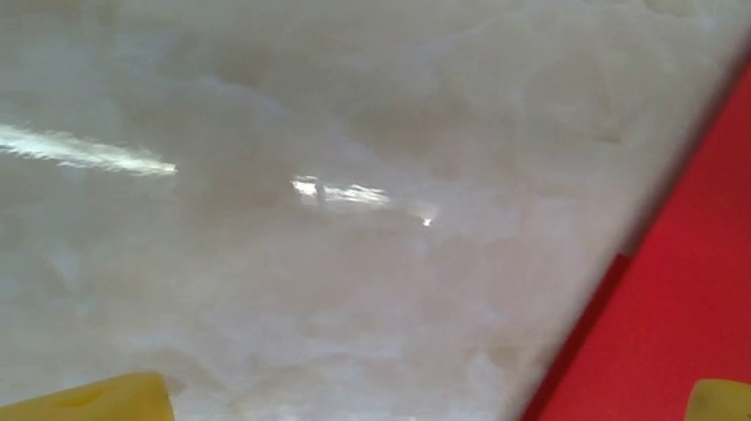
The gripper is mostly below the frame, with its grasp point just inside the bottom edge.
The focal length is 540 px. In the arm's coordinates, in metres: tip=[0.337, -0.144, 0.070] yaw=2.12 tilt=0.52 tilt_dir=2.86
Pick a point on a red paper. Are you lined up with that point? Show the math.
Red paper: at (742, 286)
Going straight down, the gripper lands at: (347, 310)
Gap right in the image ≈ 0.146 m
Gap up in the image ≈ -0.006 m, ignoring height (the point only appears above the landing spot because of the viewpoint)
Image right, in the arm's axes = (cos(yaw), sin(yaw)) = (cos(2.12), sin(2.12)) = (-0.522, 0.853)
Image up, in the arm's axes = (-sin(yaw), cos(yaw)) = (-0.853, -0.522)
Move = gap right × image right + gap up × image up = 0.146 × (-0.522, 0.853) + (-0.006) × (-0.853, -0.522) = (-0.071, 0.128) m
Target = tip + move = (0.337, -0.144) + (-0.071, 0.128) = (0.266, -0.016) m
Distance to move = √((-0.071)² + 0.128²) = 0.146 m
Lined up (within 0.02 m)? 0.146 ≥ 0.02, so no
